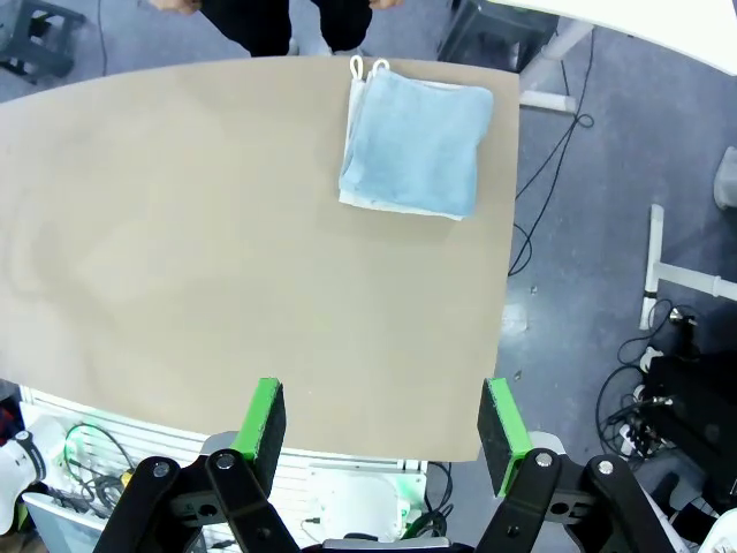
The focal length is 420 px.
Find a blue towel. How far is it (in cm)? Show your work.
Pixel: (416, 133)
Edge pixels: (349, 133), (476, 157)
Span in the image = √((476 − 349)² + (157 − 133)²) = 129 px
Actual span ≈ 16.9 cm
Depth = focal length × actual span ÷ span in the image = 420 × 16.9 ÷ 129 = 55.0 cm
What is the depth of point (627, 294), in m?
1.440
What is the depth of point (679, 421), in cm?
113.9
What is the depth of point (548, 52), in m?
0.882
